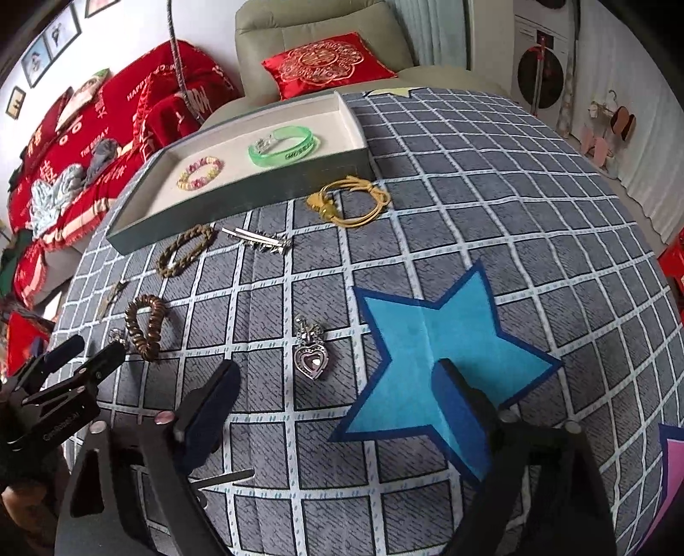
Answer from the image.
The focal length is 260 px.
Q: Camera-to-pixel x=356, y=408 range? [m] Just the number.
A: 0.12
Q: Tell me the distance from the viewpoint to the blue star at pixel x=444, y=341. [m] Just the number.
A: 0.13
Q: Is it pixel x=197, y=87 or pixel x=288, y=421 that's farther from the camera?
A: pixel x=197, y=87
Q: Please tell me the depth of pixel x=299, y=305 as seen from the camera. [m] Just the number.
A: 0.16
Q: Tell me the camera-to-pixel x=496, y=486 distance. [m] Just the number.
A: 0.04
